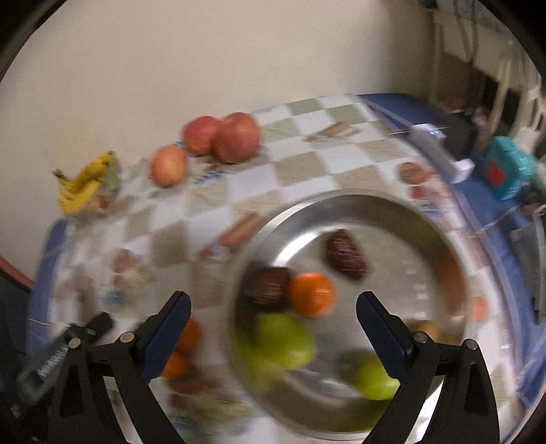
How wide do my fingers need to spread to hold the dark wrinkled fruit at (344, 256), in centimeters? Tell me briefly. My estimate is 3.0 cm.
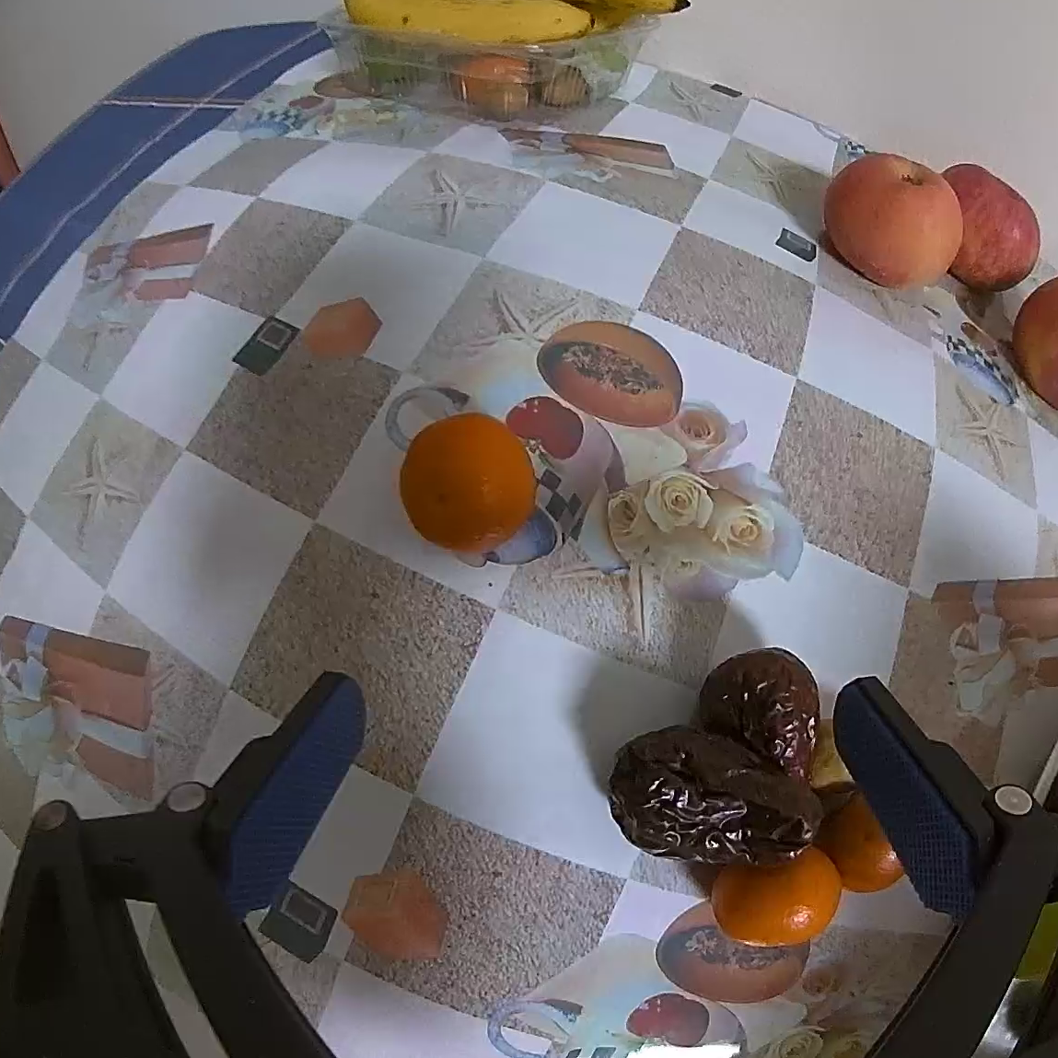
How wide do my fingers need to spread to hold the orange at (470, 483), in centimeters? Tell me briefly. My estimate is 3.7 cm.
